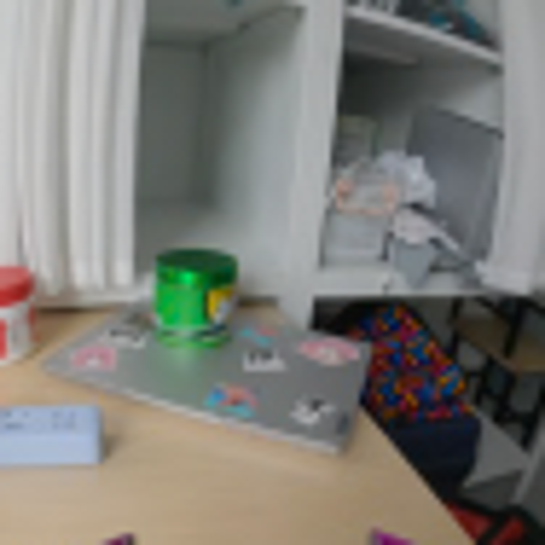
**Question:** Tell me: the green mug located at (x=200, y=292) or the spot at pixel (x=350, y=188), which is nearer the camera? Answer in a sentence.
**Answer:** Pretty sure it's the green mug located at (x=200, y=292).

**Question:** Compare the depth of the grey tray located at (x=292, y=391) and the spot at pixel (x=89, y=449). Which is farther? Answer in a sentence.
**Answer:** My answer is the grey tray located at (x=292, y=391).

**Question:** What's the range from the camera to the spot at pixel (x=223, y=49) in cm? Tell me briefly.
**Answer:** Estimated at 105.5cm.

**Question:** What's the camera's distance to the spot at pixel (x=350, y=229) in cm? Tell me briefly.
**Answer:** Somewhere near 78.6cm.

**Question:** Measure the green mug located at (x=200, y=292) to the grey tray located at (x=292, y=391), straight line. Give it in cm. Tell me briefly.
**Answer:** Around 14.0cm, point to point.

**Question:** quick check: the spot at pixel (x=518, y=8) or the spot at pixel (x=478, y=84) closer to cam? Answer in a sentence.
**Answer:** The spot at pixel (x=518, y=8) is nearer.

